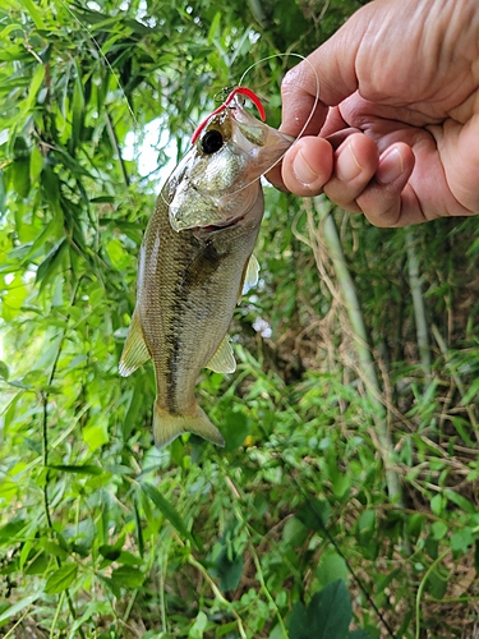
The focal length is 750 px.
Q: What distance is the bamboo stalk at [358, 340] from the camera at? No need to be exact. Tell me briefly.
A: Somewhere near 194 cm.
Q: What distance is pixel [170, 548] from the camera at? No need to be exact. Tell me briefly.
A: Somewhere near 153 cm.
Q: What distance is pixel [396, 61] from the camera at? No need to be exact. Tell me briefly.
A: Somewhere near 112 cm.
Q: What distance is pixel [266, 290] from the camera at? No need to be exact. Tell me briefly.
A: Somewhere near 237 cm.
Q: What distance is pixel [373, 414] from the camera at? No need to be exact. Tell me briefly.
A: Somewhere near 194 cm.
